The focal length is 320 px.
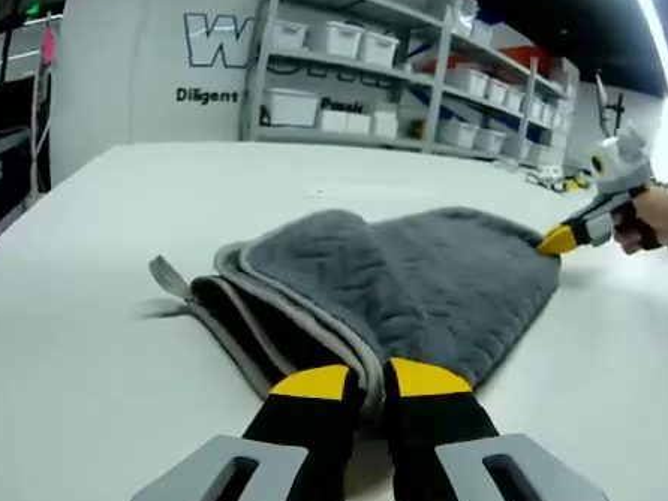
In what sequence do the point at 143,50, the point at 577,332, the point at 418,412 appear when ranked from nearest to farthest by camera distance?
the point at 418,412 < the point at 577,332 < the point at 143,50

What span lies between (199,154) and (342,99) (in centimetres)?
242.8

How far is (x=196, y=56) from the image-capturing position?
80.07 inches

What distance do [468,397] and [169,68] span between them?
2.74m

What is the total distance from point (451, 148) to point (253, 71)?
1980 mm

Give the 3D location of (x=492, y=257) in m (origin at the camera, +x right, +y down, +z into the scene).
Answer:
(0.138, 0.009, 0.256)

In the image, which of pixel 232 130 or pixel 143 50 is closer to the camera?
pixel 143 50

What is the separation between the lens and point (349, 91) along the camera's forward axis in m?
2.77

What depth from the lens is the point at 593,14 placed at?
1939 mm

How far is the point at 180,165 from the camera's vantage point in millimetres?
578

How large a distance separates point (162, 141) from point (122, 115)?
1.397 feet

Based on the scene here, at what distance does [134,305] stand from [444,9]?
3302mm

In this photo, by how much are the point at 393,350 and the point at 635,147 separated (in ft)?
1.17

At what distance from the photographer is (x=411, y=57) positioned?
278.0cm

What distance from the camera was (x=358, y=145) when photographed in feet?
9.27

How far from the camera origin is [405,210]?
47.2 centimetres

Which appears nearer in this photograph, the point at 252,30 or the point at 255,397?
the point at 255,397

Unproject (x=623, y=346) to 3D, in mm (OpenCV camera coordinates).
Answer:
(250, 94, 184)

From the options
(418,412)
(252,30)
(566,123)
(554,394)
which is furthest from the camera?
(566,123)

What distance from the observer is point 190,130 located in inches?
90.44

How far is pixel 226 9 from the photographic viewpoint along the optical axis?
1.94 m

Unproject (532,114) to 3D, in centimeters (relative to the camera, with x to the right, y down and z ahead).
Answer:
(241.9, -165.0, 310.5)

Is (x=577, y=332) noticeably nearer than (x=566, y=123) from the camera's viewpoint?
Yes
